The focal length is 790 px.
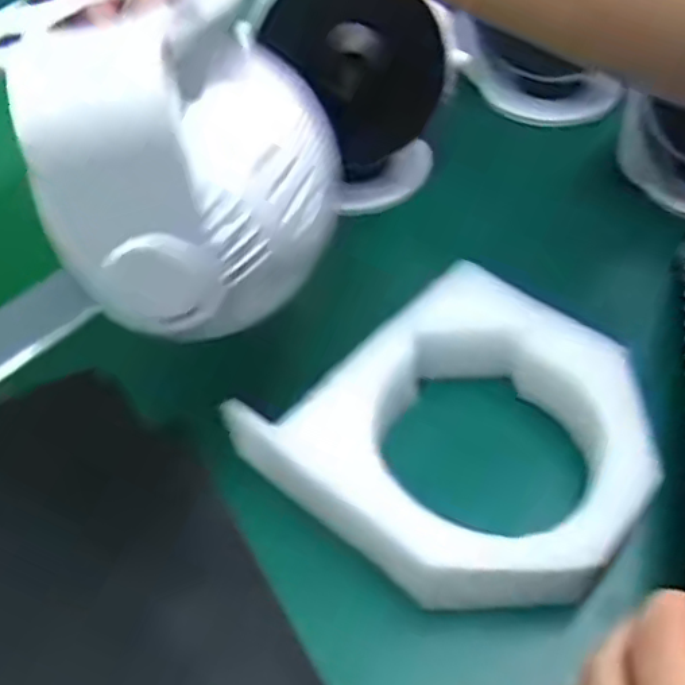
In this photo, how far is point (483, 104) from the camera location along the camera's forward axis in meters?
0.481

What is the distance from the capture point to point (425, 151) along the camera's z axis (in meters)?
0.441

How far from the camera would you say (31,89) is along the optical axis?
210 mm

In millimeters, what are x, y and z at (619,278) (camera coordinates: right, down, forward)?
(158, -37, 448)

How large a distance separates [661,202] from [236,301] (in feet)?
0.847

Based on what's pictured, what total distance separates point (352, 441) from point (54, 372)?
153 millimetres

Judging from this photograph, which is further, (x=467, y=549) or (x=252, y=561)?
(x=252, y=561)

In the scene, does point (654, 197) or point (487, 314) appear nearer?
point (487, 314)

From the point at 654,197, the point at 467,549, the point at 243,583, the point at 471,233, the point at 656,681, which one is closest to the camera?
the point at 656,681

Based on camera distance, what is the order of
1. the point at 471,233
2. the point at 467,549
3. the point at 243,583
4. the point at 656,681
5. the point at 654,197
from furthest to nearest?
the point at 471,233 → the point at 654,197 → the point at 243,583 → the point at 467,549 → the point at 656,681

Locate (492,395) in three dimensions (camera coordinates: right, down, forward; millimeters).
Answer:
(66, 23, 348)

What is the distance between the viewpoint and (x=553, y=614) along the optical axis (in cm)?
28.6

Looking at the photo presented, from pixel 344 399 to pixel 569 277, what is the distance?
0.209 m

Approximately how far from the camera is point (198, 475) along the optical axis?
0.338m

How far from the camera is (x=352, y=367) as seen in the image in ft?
1.049

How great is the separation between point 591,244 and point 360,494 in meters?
0.233

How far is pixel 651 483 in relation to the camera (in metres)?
0.276

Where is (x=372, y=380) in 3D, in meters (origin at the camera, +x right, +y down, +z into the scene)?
(0.012, 0.015, 0.313)

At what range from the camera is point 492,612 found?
28.9cm

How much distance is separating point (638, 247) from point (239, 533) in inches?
10.49

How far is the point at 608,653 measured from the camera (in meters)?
0.219

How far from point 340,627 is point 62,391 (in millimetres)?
165

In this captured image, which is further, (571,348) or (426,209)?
(426,209)
